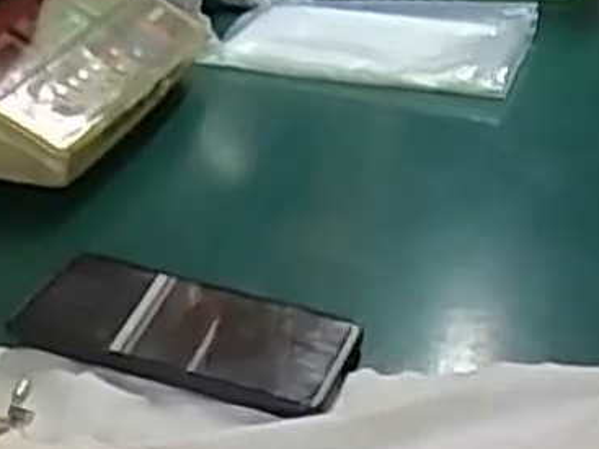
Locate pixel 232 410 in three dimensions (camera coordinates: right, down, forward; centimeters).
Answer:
(-3.1, 8.7, 51.9)

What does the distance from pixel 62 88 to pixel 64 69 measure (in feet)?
0.084

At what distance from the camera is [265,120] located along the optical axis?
90.2 cm

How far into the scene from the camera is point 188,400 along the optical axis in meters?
0.526

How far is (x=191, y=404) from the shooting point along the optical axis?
1.719 feet

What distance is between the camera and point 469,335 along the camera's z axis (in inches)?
22.45

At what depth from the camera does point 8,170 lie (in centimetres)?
69.0

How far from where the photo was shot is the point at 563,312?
23.82 inches

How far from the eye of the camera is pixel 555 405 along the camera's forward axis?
52.2 cm

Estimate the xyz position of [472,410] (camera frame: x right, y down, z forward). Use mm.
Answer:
(80, 86, 512)

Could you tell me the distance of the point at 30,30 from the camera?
0.762 metres

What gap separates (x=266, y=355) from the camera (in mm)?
541

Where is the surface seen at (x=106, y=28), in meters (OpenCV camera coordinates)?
(-0.135, -0.137, 0.809)
